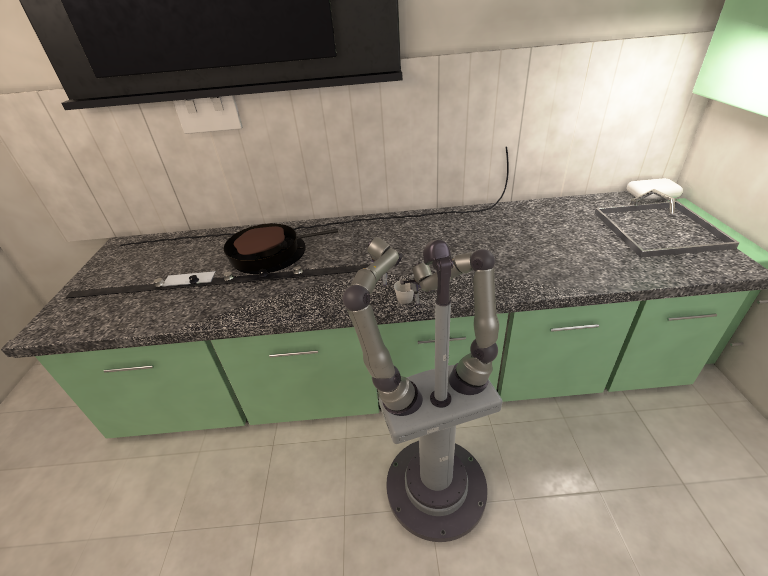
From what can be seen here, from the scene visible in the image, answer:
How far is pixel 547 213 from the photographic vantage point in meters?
2.705

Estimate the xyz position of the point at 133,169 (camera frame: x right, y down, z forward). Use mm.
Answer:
(-1638, -775, 2627)

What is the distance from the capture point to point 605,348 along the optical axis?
231.9 centimetres

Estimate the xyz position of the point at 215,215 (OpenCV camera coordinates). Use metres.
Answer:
(-1.198, -0.516, 2.856)

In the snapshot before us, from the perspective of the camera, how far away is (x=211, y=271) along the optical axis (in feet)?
7.846

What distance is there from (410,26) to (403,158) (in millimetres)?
741

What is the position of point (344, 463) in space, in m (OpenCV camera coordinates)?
(-0.231, 1.025, 2.346)

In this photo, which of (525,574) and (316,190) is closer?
(525,574)

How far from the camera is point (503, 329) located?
7.145 feet

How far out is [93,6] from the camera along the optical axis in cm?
203.4

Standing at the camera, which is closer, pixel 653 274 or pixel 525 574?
pixel 525 574

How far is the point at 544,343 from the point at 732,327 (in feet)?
4.280

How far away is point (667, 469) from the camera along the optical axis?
2.189m

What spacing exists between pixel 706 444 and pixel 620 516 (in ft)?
2.441

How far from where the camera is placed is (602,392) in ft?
8.432

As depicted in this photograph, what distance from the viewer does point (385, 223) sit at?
275.2 centimetres

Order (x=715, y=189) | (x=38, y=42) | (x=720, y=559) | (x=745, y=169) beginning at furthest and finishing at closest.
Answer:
(x=715, y=189)
(x=745, y=169)
(x=38, y=42)
(x=720, y=559)

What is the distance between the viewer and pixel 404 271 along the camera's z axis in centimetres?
228.4

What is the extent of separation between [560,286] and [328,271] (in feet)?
4.128

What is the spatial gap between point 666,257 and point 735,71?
102.6 centimetres

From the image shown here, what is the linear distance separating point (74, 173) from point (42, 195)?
31.0 cm

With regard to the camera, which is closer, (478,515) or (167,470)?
(478,515)

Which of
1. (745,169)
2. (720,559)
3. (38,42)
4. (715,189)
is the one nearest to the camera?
(720,559)
